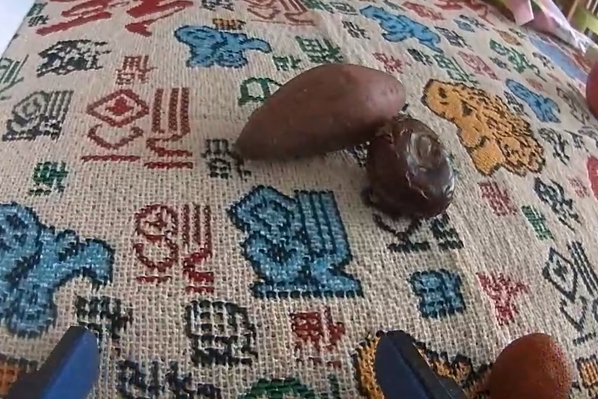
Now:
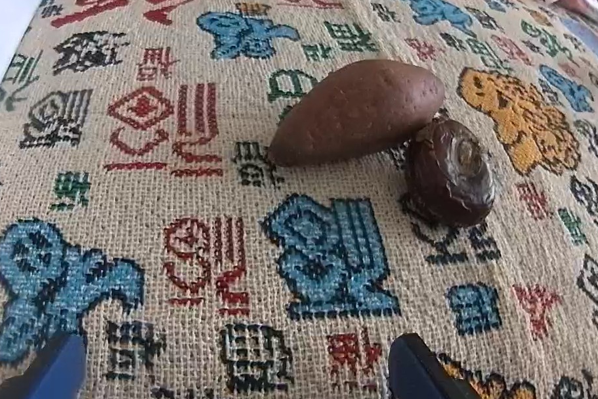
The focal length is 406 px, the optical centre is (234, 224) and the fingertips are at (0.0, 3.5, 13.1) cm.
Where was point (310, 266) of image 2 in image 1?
[274, 250]
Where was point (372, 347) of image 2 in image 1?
[335, 326]
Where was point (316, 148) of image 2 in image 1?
[280, 143]
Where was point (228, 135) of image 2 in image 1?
[198, 133]
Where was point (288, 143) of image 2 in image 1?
[253, 138]
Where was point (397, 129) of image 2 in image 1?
[357, 126]
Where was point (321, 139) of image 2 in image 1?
[284, 134]
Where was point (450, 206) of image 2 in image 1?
[410, 196]
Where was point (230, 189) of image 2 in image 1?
[199, 180]
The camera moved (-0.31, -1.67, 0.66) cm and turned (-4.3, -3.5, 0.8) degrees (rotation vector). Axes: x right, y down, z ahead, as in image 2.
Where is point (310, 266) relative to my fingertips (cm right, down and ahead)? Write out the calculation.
Same point in image 1: (274, 250)
Lens distortion: small
Corrected for the turn = (274, 250) rotated by (4.3, 3.5, -0.8) degrees = (299, 219)
Shift in y = 219 - 266 = -47 px
Pixels from centre = 219 - 224 = -5 px
Depth = (focal length * move down - pixels from centre * move ahead) / shift = (406 * (-1.67) - (-5) * 0.66) / (-47) = (-678.02 - (-3.3)) / (-47) = -674.72 / (-47) = 14.4 cm
Right of the camera = (x - centre x) * depth / focal length = (310 - 234) * 14.4 / 406 = 2.7 cm
Down from the camera = (y - centre y) * depth / focal length = (266 - 224) * 14.4 / 406 = 1.5 cm
Offset = (right, down, depth) - fingertips = (2.7, 1.5, 14.4) - (0.0, 3.5, 13.1) = (2.7, -2.0, 1.3) cm
Between the fingers? no
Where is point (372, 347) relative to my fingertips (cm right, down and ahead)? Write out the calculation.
Same point in image 1: (335, 326)
Lens distortion: too large to triangulate
Estimated depth ≈ 12.4 cm
Right of the camera ≈ 4.6 cm
Down from the camera ≈ 4.1 cm
Offset = (right, down, depth) - fingertips = (4.6, 4.1, 12.4) - (0.0, 3.5, 13.1) = (4.6, 0.6, -0.7) cm
Between the fingers? maybe
